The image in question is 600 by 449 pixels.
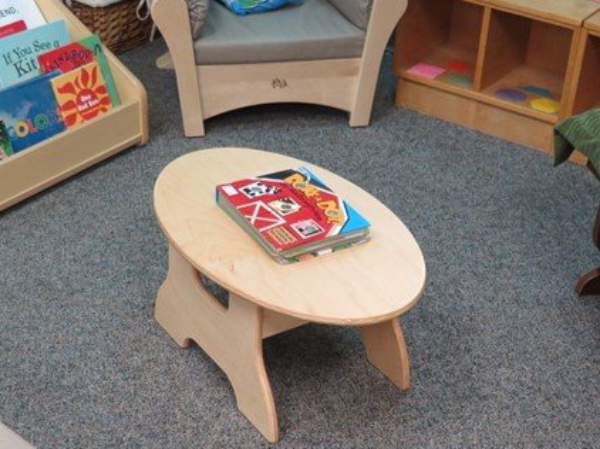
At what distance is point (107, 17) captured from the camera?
3.99 meters

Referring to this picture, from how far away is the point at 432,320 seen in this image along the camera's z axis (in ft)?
9.35

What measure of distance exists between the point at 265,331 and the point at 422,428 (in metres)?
0.42

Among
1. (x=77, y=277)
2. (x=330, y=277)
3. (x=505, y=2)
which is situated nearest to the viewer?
(x=330, y=277)

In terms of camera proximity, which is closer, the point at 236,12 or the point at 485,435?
the point at 485,435

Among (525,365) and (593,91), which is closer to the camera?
(525,365)

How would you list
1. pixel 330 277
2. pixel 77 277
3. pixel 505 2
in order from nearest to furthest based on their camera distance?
pixel 330 277 < pixel 77 277 < pixel 505 2

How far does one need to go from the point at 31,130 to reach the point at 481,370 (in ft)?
4.66

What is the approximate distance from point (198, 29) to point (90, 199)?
639 mm

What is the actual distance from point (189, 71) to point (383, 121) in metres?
0.71

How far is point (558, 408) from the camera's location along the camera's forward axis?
258 cm

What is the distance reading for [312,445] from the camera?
2.43m

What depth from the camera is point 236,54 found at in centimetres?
349

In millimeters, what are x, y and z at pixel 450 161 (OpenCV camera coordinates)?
(479, -201, 3590)

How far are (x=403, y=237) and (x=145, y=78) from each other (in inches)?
70.0

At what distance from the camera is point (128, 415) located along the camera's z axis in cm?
248

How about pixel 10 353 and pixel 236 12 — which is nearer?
pixel 10 353

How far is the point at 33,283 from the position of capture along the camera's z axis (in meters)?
2.88

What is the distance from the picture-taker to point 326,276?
235 cm

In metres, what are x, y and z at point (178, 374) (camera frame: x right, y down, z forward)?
(-0.28, 0.35, 2.61)

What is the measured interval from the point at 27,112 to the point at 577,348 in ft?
5.32

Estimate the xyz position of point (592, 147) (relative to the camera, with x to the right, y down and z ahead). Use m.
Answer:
(0.71, -0.19, 2.73)

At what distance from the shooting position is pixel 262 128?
3.71 metres
